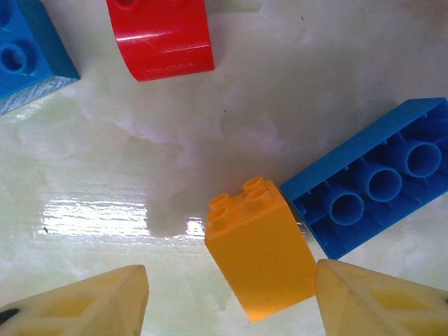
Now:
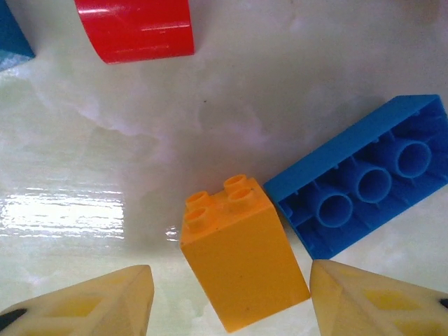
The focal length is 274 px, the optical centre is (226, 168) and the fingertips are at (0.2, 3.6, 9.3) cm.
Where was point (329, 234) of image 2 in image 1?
[343, 231]
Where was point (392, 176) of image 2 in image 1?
[402, 176]
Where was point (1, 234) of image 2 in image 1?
[51, 231]
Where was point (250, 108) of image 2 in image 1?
[266, 116]
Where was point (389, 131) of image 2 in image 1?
[398, 133]
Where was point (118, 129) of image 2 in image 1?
[148, 138]
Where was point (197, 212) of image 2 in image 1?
[218, 212]
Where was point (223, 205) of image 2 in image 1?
[242, 205]
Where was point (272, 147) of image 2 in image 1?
[288, 151]
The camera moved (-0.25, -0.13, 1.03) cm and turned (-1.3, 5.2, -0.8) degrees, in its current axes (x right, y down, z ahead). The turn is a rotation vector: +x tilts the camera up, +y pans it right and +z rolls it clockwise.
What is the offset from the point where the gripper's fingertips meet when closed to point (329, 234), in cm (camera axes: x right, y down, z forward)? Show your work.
Same point in image 1: (343, 231)
Lens distortion: small
With the camera's turn undone = (343, 231) rotated by (1.3, -5.2, 0.8) degrees = (313, 224)
Shift in x = 313 - 329 = -16 px
Pixels from centre = 313 - 226 = 87 px
Depth = (focal length * move right - pixels from centre * move ahead) / shift = (274 * (-0.25) - 87 * 1.03) / (-16) = (-68.5 - 89.61) / (-16) = -158.11 / (-16) = 9.9 cm
Right of the camera = (x - centre x) * depth / focal length = (329 - 226) * 9.9 / 274 = 3.7 cm
Down from the camera = (y - centre y) * depth / focal length = (234 - 168) * 9.9 / 274 = 2.4 cm
From the fingertips = (right, down, depth) - fingertips = (3.7, 2.4, 9.9) - (0.2, 3.6, 9.3) = (3.5, -1.2, 0.6) cm
Between the fingers? maybe
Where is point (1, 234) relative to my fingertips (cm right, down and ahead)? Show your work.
Same point in image 1: (51, 231)
Lens distortion: small
With the camera's turn undone = (51, 231) rotated by (1.3, -5.2, 0.8) degrees = (14, 226)
Shift in x = 14 - 1 = 13 px
Pixels from centre = 14 - 226 = -212 px
Depth = (focal length * move right - pixels from centre * move ahead) / shift = (274 * (-0.25) - (-212) * 1.03) / 13 = (-68.5 - (-218.36)) / 13 = 149.86 / 13 = 11.5 cm
Right of the camera ≈ -9.6 cm
Down from the camera ≈ 2.8 cm
From the fingertips = (right, down, depth) - fingertips = (-9.6, 2.8, 11.5) - (0.2, 3.6, 9.3) = (-9.8, -0.8, 2.2) cm
Between the fingers? no
